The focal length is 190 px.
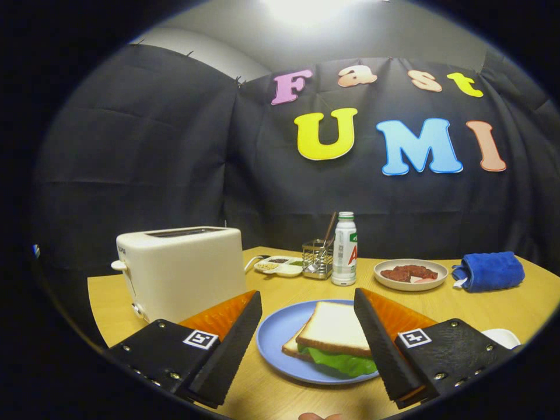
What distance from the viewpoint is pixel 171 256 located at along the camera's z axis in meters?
0.21

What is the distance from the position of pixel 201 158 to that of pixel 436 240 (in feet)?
4.00

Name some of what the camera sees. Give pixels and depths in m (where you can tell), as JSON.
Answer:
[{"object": "drink bottle", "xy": [345, 247], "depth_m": 0.419}, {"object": "blue plate", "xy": [278, 338], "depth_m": 0.208}, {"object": "wire utensil holder", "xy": [317, 259]}, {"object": "wooden table", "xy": [511, 297]}, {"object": "cream toaster", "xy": [182, 268], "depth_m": 0.223}, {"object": "divided condiment dish", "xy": [278, 265], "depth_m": 0.568}]

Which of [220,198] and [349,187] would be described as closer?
[349,187]

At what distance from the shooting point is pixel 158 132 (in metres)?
0.73

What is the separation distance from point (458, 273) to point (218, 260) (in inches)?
22.09

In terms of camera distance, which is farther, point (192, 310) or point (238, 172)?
point (238, 172)

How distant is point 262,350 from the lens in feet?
0.54

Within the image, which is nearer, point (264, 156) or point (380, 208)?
point (380, 208)

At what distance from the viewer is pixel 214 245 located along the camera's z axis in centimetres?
27.9

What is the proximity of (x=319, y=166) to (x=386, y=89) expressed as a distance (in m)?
0.60

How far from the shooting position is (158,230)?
772mm

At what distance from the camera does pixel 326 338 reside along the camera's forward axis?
6.65 inches

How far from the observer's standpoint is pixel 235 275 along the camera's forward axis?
316mm

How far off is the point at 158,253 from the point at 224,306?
140mm

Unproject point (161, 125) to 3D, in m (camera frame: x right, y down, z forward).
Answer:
(-0.622, -0.486, 0.734)

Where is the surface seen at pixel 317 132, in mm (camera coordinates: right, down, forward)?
(170, -434, 848)

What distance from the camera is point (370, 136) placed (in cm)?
70.9
